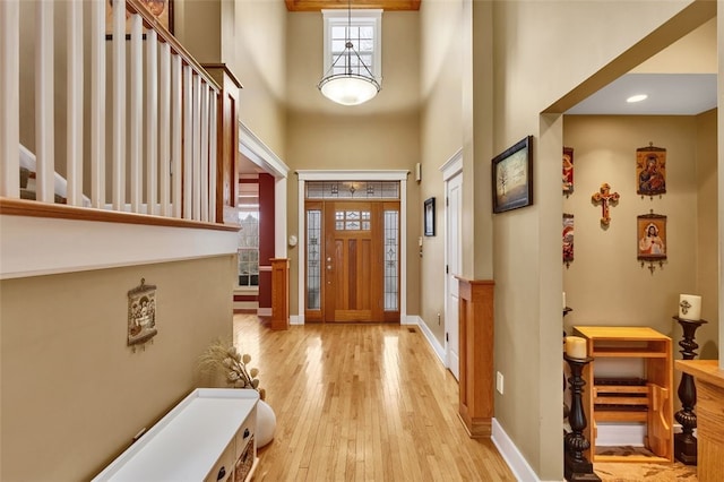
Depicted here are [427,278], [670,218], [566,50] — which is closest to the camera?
[566,50]

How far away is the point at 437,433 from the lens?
244cm

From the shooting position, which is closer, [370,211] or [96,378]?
[96,378]

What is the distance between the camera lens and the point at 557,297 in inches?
71.1

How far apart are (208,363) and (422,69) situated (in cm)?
524

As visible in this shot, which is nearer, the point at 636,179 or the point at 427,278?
the point at 636,179

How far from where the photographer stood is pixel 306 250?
5754 mm

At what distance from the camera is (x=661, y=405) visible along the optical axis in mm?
2432

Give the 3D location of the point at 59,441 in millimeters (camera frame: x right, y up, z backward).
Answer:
(-951, -631, -1043)

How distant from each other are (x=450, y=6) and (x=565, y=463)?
426cm

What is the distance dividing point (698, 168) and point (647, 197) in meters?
0.43

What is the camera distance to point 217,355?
2.07m

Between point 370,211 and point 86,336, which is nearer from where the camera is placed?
point 86,336

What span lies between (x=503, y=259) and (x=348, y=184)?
12.7 ft

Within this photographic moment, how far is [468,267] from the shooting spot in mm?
2549

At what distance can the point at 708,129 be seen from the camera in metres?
2.51

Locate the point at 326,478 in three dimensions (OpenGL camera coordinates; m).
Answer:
(-0.21, -1.41, -1.98)

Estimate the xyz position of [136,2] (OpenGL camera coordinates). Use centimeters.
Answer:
(-94, 99, -138)

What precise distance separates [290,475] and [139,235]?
1.64 meters

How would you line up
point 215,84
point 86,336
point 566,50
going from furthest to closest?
point 215,84 → point 566,50 → point 86,336

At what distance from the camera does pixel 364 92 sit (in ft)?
14.3

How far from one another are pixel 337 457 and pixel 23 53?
10.4 feet

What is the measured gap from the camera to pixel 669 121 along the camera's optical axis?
2.58 meters
